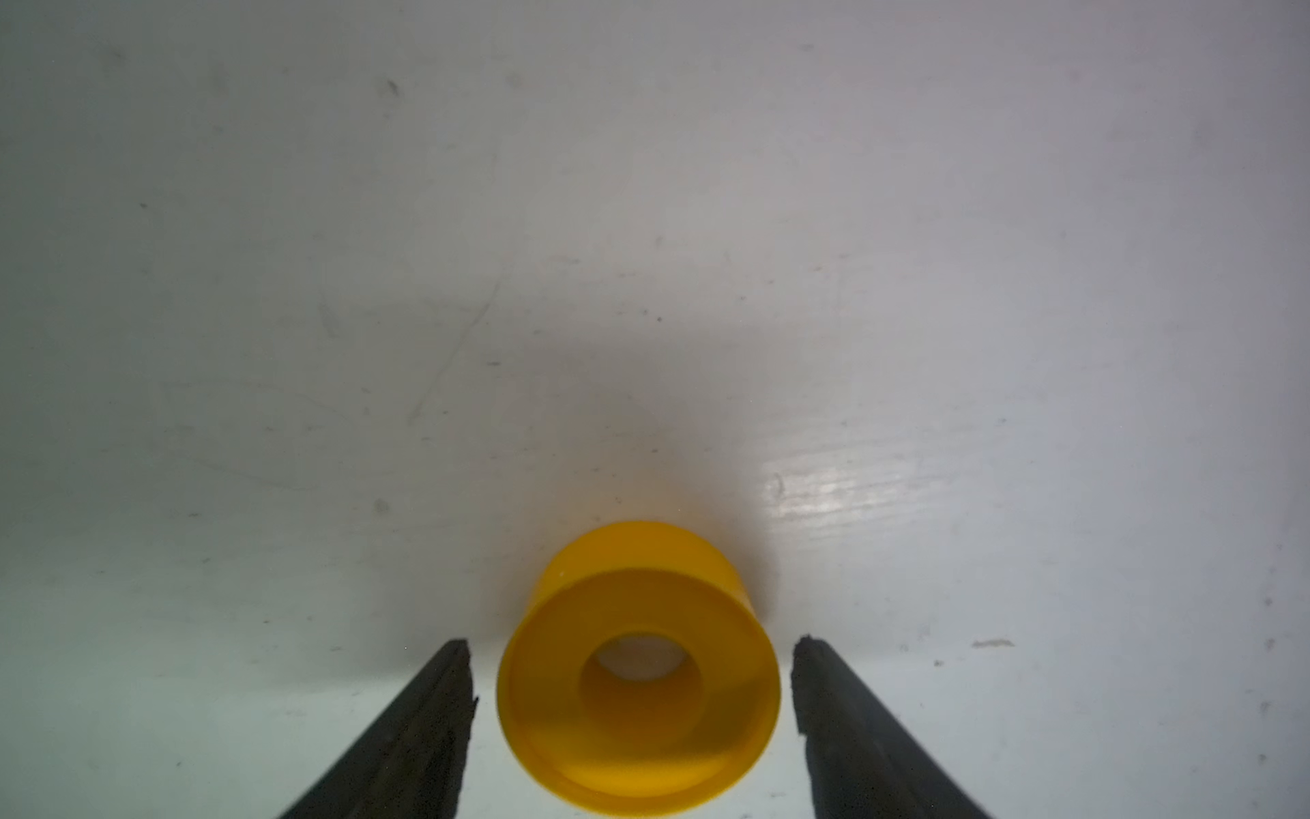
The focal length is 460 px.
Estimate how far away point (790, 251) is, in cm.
8.7
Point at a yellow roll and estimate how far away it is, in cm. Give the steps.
Position in the image: (630, 746)
Opposite edges: (524, 616), (770, 734)
Size in pixels = sqrt((770 - 524)**2 + (734 - 616)**2) = 273 px
True size ~ 5.6 cm
Distance from the camera = focal length * true size / size in pixels = 460 * 5.6 / 273 = 9.4 cm
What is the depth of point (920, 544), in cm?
10.2
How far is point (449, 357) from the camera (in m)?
0.09
